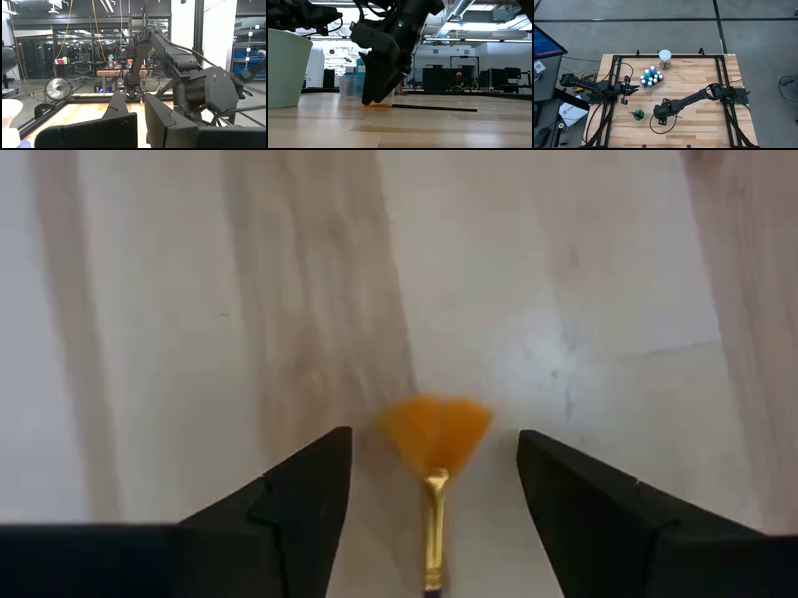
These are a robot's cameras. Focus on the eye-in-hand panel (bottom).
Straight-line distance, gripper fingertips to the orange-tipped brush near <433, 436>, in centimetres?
My estimate: 0.4 cm.
